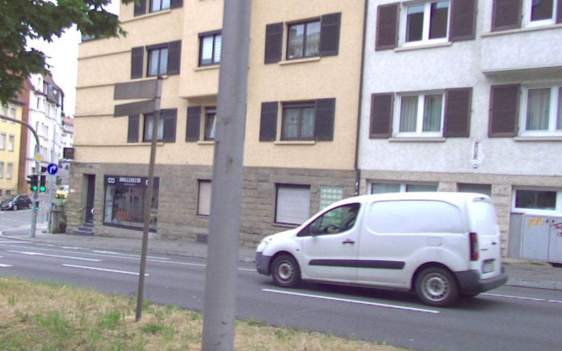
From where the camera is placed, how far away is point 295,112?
21490mm

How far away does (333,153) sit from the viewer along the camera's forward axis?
782 inches

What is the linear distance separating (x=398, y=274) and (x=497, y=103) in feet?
32.5

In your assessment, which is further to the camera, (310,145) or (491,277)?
(310,145)

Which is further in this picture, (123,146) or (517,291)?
(123,146)

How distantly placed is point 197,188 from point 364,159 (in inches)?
299

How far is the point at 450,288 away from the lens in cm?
854

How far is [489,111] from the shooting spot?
17.3m

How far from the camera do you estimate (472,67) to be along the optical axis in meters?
17.6

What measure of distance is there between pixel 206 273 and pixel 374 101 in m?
9.68

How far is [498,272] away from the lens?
8.47 m

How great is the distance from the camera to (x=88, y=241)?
78.2 feet

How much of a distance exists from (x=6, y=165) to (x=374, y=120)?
174 feet

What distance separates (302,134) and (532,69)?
7.91m

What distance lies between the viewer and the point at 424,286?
28.7ft

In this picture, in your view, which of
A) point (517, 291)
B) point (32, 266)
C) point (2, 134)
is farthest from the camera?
point (2, 134)

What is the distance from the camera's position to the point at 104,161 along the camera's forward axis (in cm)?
2663

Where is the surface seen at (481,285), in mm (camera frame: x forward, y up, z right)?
(8304, -1555, 2858)

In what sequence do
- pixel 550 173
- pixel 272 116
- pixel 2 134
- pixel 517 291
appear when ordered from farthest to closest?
1. pixel 2 134
2. pixel 272 116
3. pixel 550 173
4. pixel 517 291

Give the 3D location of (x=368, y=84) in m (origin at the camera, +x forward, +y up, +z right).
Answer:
(19.34, 3.02, 2.91)

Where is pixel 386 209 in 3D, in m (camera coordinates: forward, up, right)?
(9.33, -0.55, 1.70)

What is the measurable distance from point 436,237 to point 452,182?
942cm

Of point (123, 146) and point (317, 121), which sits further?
point (123, 146)
